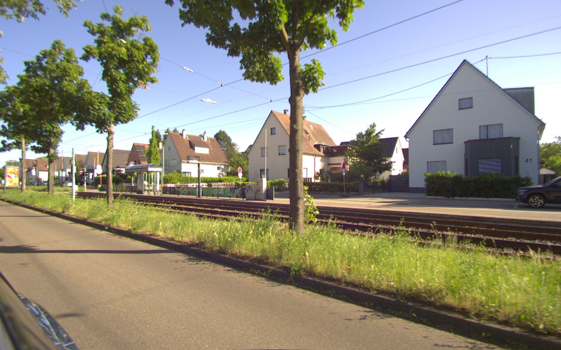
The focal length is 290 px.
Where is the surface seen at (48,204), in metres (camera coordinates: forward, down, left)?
(16.89, 1.71, 13.20)

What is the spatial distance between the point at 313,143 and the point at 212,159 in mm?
26425

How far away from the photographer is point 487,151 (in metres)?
23.2

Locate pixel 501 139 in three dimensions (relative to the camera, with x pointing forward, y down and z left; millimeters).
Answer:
(22604, -2602, -17491)

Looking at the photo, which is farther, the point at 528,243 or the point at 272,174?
the point at 272,174

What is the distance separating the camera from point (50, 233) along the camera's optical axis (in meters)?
8.84

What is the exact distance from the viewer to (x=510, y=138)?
72.9 ft

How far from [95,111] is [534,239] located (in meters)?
15.2

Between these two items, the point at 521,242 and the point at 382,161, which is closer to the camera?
the point at 521,242

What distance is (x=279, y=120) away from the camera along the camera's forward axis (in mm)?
40720

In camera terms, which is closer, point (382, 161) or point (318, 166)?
point (382, 161)

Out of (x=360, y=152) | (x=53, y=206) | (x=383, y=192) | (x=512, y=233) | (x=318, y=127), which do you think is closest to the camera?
(x=512, y=233)

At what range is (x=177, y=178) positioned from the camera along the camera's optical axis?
162ft

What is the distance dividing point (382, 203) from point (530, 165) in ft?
41.2

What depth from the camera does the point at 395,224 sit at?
31.7 ft

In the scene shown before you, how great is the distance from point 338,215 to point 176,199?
16470 millimetres

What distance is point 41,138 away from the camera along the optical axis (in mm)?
18763

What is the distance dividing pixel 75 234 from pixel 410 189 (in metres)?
28.4

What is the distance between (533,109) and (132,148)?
2825 inches

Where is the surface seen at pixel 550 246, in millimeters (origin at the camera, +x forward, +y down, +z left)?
(6099, 1484, -5740)

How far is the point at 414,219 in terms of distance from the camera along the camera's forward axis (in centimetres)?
1084

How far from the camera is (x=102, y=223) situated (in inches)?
380

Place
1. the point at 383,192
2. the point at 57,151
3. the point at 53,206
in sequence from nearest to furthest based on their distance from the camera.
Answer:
1. the point at 53,206
2. the point at 57,151
3. the point at 383,192
